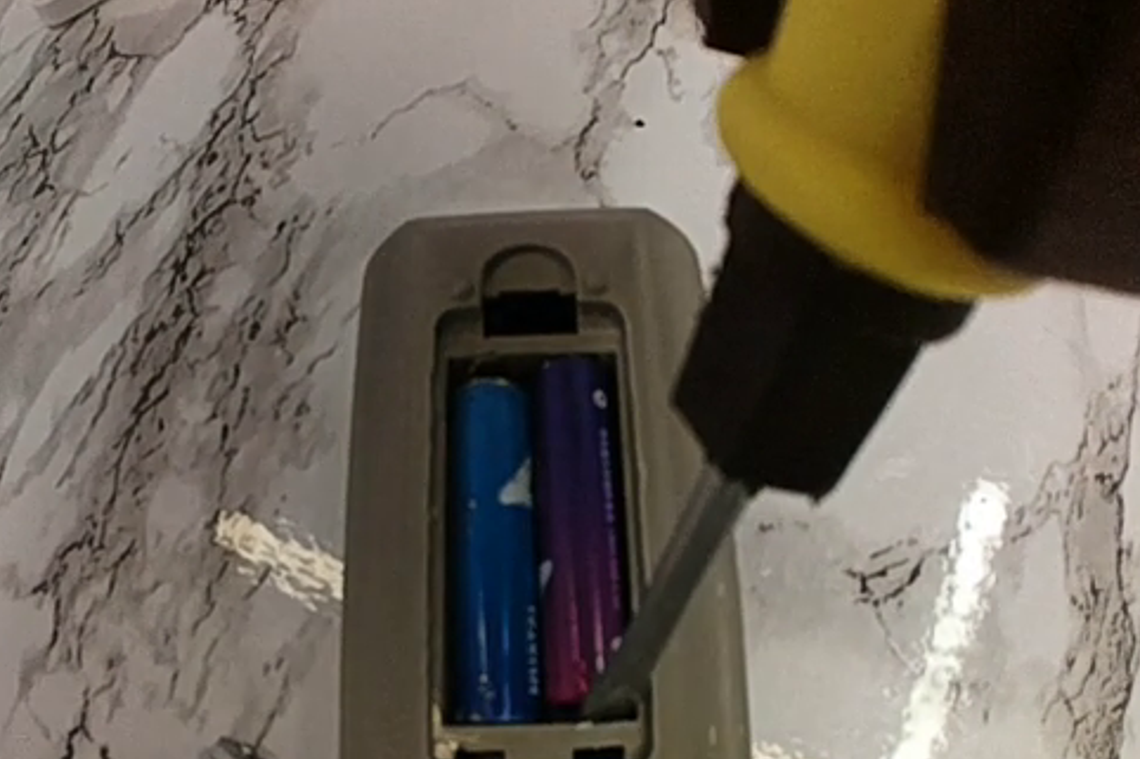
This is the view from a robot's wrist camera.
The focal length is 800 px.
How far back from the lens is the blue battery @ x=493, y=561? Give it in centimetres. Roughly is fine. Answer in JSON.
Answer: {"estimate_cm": 9}
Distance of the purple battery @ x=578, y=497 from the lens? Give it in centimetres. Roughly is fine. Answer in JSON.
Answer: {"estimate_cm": 9}
